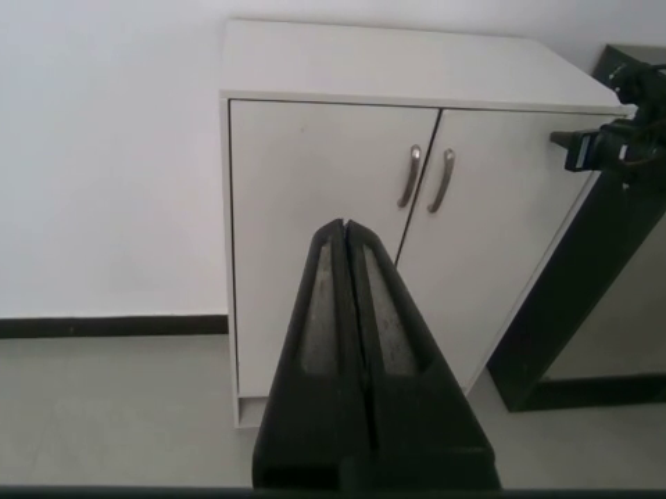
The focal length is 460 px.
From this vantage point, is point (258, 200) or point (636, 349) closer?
point (258, 200)

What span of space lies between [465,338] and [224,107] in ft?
1.784

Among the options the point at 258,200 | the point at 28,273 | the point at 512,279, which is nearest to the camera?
the point at 258,200

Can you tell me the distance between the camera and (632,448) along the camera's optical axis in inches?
37.99

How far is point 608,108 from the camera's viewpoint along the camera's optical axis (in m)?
0.515

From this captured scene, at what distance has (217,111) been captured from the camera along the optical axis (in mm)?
688

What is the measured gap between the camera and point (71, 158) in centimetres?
70.6

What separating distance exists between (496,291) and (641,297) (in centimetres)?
26.8

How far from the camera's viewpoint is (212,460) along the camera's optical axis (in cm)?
82.4

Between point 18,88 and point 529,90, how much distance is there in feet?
2.229

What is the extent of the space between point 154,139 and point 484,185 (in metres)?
0.495

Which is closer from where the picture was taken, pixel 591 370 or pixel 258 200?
pixel 258 200

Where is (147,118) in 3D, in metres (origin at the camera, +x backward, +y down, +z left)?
(-0.681, -0.200, 0.284)

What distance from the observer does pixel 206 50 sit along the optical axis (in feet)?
2.077

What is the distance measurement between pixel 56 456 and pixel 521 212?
875mm

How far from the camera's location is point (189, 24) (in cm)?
60.9

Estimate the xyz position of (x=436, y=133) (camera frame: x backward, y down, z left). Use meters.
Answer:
(-0.492, -0.123, -0.109)

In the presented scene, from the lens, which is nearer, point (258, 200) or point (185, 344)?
point (258, 200)

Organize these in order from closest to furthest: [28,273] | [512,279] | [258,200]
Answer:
[258,200]
[512,279]
[28,273]

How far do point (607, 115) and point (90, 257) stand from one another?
84.0 cm

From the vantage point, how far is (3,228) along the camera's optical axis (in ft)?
2.523

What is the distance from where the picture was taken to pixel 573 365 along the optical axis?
875 mm

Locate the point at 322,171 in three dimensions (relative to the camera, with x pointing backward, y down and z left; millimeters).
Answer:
(-489, -84, 12)
